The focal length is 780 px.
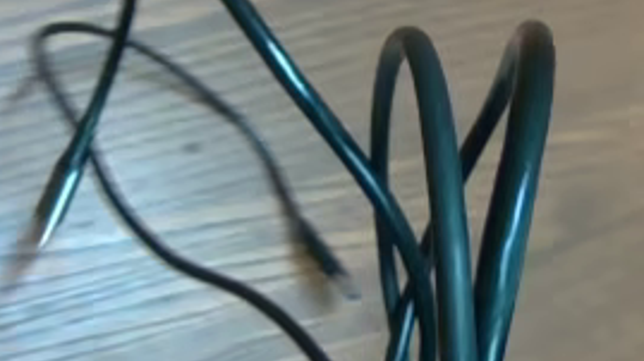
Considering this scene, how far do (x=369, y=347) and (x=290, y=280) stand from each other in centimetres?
5.6

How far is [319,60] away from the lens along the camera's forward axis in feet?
1.486

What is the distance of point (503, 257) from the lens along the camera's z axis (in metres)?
0.095

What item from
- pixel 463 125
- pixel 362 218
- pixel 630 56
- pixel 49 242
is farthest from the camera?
pixel 630 56

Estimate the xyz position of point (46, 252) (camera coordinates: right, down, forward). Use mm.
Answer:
(-120, 32, 381)

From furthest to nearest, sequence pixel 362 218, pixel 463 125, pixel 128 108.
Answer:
pixel 463 125 > pixel 362 218 > pixel 128 108

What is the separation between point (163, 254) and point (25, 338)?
0.068 meters

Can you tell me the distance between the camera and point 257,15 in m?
0.440

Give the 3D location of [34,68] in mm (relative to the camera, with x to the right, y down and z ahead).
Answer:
(-132, -53, 400)

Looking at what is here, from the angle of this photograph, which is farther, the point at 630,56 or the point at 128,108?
the point at 630,56

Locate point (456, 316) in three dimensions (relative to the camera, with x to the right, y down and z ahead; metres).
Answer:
(0.016, 0.016, 0.092)

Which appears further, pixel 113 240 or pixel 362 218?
pixel 362 218

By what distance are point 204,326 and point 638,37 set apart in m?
0.375

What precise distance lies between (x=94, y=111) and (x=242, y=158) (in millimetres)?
74

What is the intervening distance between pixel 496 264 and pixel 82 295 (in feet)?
1.035

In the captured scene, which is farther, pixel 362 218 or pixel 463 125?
pixel 463 125

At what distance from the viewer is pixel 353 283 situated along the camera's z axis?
426 millimetres

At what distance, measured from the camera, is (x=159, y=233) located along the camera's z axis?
400 millimetres

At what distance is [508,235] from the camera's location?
0.312ft

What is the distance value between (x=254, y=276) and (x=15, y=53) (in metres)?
0.154

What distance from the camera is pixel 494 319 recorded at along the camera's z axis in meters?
0.096

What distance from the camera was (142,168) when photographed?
40.5cm

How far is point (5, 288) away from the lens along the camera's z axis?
0.372 metres
